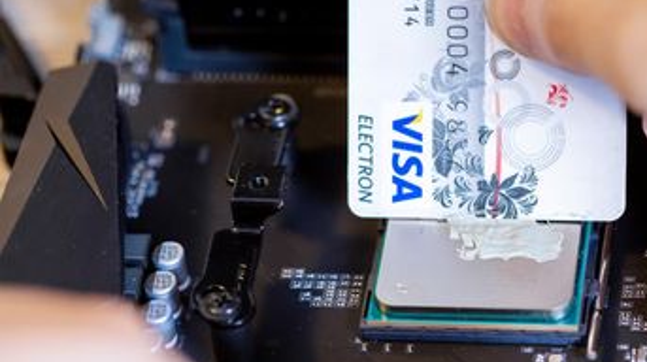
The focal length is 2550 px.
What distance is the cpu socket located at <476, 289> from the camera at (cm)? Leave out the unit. 45.7
